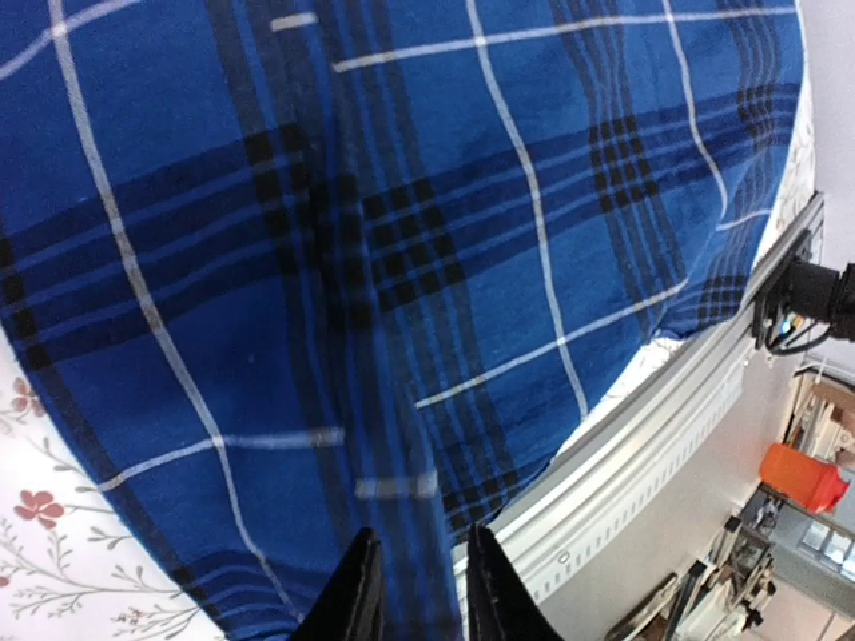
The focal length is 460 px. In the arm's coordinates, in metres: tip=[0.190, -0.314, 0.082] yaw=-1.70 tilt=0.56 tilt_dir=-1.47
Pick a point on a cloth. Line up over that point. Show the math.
Cloth: pixel (337, 254)
Going straight down, the gripper lands at: (326, 420)
Gap right in the picture ≈ 0.008 m
Gap up in the picture ≈ 0.054 m
Picture right, in the arm's axes = (cos(yaw), sin(yaw)) = (cos(-1.70), sin(-1.70)) = (-0.129, -0.992)
Picture up, in the arm's axes = (-sin(yaw), cos(yaw)) = (0.992, -0.129)
Move = gap right × picture right + gap up × picture up = 0.008 × (-0.129, -0.992) + 0.054 × (0.992, -0.129) = (0.053, -0.015) m
Target = tip + move = (0.190, -0.314) + (0.053, -0.015) = (0.243, -0.329) m
Distance to move = √(0.053² + (-0.015)²) = 0.055 m
Lined up before the move (within 0.02 m)? 0.055 ≥ 0.02, so no
